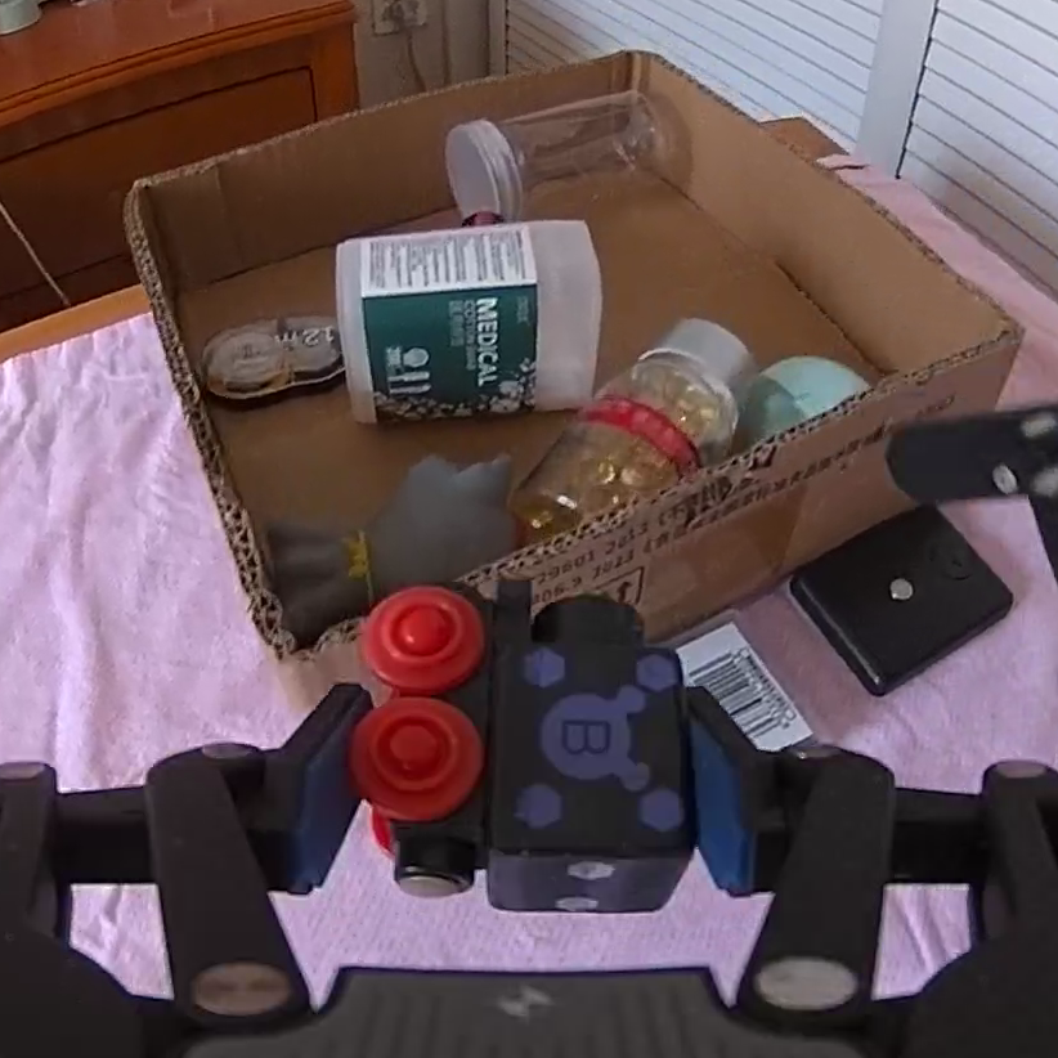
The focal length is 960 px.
> To pick up the printed label @ 452,313, how wide is it across (cm)? No need to be exact. Tell me briefly.
Around 5 centimetres, I'd say.
> Estimate how far from the lens the pink cloth is. Report lengths in cm. No need to be exact. Tell me briefly.
I'd estimate 31 centimetres.
